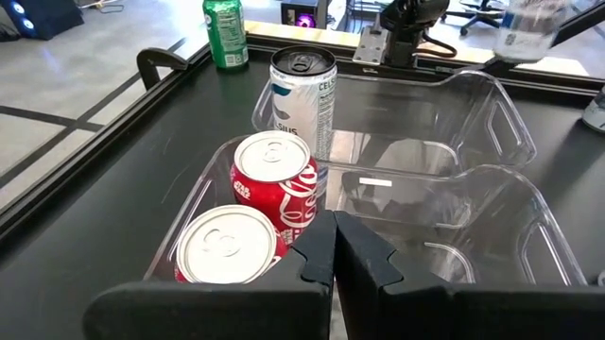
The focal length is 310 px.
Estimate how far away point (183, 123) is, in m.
0.46
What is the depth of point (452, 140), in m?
0.42
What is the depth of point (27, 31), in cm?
265.1
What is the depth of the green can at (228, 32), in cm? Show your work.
Actual span ≈ 6.2 cm
Edges: (208, 35), (244, 31)
Apparent span = sqrt((244 - 208)^2 + (35 - 31)^2) = 36 px
Distance from the camera = focal length * actual span / apparent span = 310 * 6.2 / 36 = 53.4 cm
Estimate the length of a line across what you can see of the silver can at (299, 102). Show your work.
Actual span ≈ 5.3 cm
Edges: (273, 100), (334, 105)
Apparent span = sqrt((334 - 273)^2 + (105 - 100)^2) = 61 px
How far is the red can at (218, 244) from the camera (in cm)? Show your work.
Actual span ≈ 5.9 cm
Edges: (178, 244), (285, 244)
Apparent span = 285 - 178 = 107 px
Distance from the camera = focal length * actual span / apparent span = 310 * 5.9 / 107 = 17.1 cm
